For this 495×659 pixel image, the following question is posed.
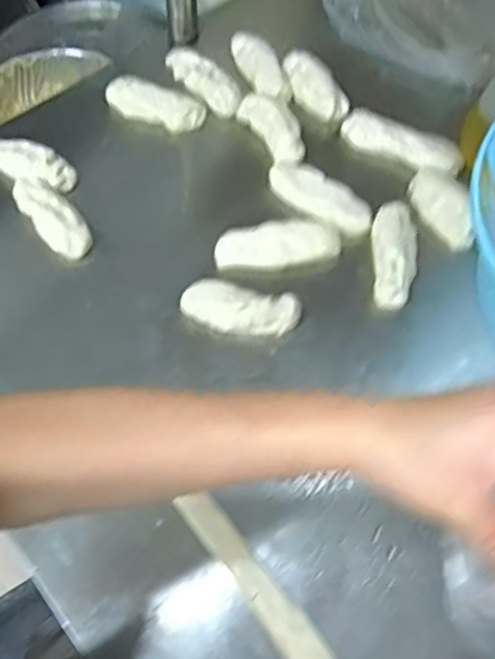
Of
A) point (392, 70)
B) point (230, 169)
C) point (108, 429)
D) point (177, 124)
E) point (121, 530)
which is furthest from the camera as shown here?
point (230, 169)

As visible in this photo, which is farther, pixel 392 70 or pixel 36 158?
pixel 392 70

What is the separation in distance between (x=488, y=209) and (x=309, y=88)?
311 mm

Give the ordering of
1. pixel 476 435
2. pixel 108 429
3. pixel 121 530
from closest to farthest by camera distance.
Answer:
pixel 476 435 → pixel 108 429 → pixel 121 530

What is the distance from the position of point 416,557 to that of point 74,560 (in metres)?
0.298

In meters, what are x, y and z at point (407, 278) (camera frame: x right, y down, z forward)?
(0.161, -0.049, 0.703)

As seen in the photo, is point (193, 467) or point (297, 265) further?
point (297, 265)

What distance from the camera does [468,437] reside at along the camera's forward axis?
0.301 meters

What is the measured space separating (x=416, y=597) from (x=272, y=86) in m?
0.597

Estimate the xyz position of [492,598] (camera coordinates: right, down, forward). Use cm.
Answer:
(16.0, 17.7, 43.1)

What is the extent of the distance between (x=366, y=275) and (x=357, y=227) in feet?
0.179

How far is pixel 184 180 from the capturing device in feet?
3.957

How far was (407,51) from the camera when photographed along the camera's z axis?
0.895 m

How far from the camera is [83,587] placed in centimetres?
55.6

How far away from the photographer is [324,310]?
2.422 ft

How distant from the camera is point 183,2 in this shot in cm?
84.7

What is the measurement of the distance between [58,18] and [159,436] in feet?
4.756

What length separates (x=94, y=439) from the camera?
1.076 feet

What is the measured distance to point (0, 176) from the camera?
0.776 metres

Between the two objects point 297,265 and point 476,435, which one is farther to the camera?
point 297,265

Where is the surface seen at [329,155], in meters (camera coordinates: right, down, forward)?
(0.094, -0.201, 0.824)

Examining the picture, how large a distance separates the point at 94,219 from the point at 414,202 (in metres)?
0.659

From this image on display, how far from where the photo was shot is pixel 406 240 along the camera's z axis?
0.726 m
